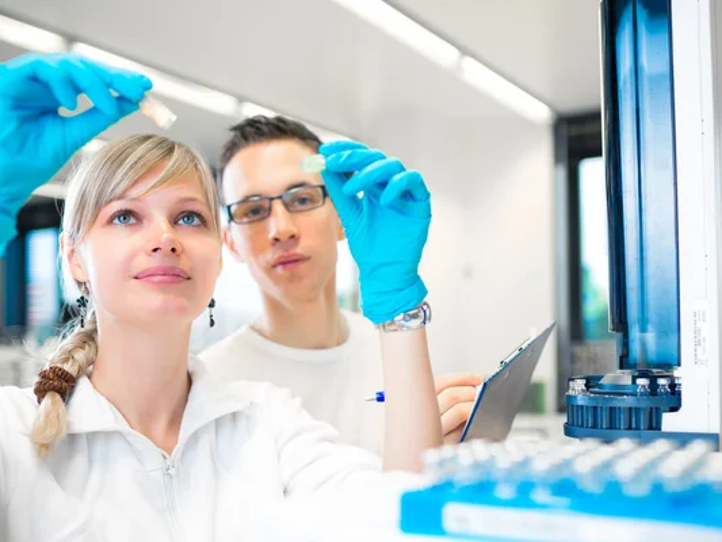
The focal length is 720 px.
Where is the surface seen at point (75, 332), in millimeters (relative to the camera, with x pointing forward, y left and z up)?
(1174, 468, -101)

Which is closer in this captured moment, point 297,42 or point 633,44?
point 633,44

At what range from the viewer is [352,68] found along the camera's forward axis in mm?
4000

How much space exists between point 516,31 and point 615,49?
287 cm

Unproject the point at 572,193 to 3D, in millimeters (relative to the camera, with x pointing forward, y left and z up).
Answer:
(4827, -1419, 523)

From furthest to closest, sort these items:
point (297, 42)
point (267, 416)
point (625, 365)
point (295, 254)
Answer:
1. point (297, 42)
2. point (295, 254)
3. point (267, 416)
4. point (625, 365)

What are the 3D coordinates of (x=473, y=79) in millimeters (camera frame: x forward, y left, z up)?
(4296, -672, 1146)

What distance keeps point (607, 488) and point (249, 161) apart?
4.19ft

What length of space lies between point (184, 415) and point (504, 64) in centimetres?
342

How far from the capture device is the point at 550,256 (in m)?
4.77

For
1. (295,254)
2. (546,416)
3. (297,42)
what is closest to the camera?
(295,254)

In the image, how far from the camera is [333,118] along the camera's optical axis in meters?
4.82

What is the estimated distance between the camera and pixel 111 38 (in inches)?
132

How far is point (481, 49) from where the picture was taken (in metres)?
3.79

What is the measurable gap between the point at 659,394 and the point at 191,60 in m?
3.31

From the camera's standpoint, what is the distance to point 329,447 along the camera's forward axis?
1.13 m

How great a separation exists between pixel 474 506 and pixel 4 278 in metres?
6.61

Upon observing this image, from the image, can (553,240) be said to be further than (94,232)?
Yes

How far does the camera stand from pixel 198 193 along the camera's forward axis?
1.12 meters

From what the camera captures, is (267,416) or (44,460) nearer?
(44,460)

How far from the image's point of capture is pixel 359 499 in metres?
0.48

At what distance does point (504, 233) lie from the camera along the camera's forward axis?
4.88 m

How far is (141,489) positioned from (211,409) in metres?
0.16
